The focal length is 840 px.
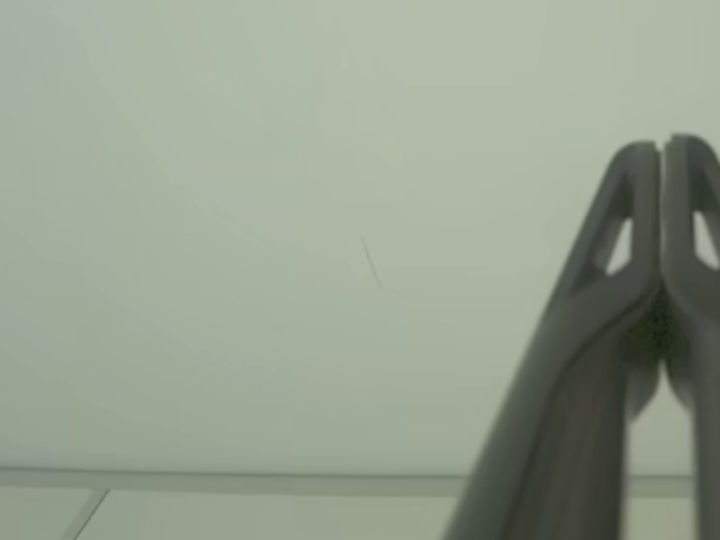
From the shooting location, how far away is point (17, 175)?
1040 millimetres

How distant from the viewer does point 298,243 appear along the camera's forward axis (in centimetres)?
100.5

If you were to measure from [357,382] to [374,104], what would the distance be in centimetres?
39.1

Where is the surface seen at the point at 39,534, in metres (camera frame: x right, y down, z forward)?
(-0.379, 0.325, 1.233)

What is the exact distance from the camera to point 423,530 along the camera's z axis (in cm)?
110.7

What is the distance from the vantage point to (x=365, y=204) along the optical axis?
0.951m

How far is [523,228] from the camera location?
0.923 m

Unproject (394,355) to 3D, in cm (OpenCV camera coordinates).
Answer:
(4.5, 10.5, 107.5)

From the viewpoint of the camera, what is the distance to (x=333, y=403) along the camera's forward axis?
1147 mm

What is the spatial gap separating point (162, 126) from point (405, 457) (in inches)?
20.74

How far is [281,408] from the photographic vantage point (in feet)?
3.848

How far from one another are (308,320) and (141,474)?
1.327 feet

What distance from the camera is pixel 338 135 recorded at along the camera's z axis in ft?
2.979

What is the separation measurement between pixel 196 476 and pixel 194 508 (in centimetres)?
8.0

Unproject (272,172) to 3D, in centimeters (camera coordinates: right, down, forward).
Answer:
(-8.7, -10.5, 95.5)

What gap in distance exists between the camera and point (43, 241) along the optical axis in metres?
1.093

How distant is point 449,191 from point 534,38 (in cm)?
19.9

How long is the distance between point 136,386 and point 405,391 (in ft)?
1.123
